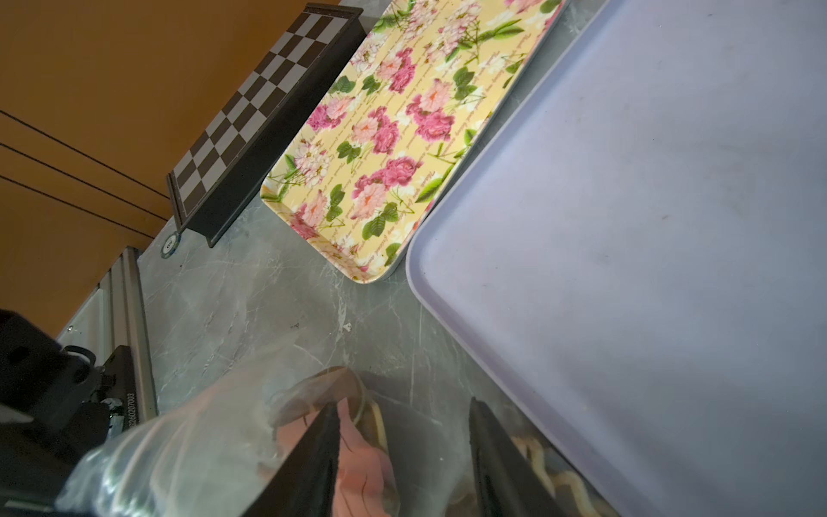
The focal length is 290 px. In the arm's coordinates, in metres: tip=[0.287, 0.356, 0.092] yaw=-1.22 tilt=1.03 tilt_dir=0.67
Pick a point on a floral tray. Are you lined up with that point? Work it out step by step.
Floral tray: at (357, 178)
Where the gripper would land if lowered vertically: (473, 419)
Error right in the image: about -0.089 m
Error up in the image: about 0.185 m
Image right, in the arm's axes = (cos(yaw), sin(yaw)) = (cos(-1.22), sin(-1.22)) = (0.344, -0.939)
Image up, in the arm's axes = (-sin(yaw), cos(yaw)) = (0.939, 0.344)
Move = error right * image right + error up * image up = -0.089 * (0.344, -0.939) + 0.185 * (0.939, 0.344) = (0.143, 0.147) m
Goal = tip + move = (0.287, 0.356) + (0.143, 0.147) = (0.430, 0.503) m
Distance to move = sqrt(0.143^2 + 0.147^2) = 0.205 m
Lined up (within 0.02 m)? 0.205 >= 0.02, so no
